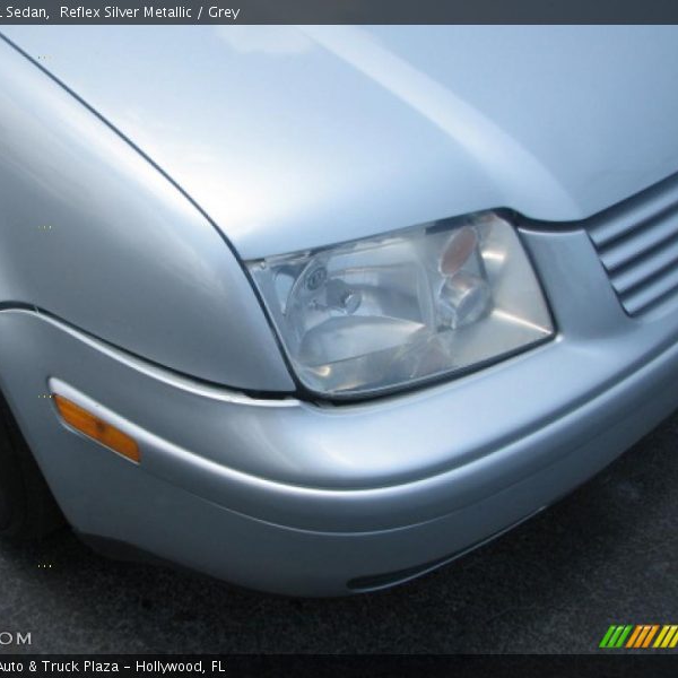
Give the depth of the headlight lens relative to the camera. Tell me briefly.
Maybe 1.79 m.
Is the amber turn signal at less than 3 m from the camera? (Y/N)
Y
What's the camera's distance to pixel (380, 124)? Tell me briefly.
Roughly 1.77 m.
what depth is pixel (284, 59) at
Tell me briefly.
The depth is 1.83 m.
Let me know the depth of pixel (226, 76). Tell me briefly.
Looks like 1.79 m.
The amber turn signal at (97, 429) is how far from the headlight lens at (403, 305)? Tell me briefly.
0.42 m or so.
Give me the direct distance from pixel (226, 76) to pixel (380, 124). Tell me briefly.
It comes to 0.20 m.
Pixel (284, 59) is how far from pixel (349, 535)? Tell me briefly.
It comes to 0.62 m.
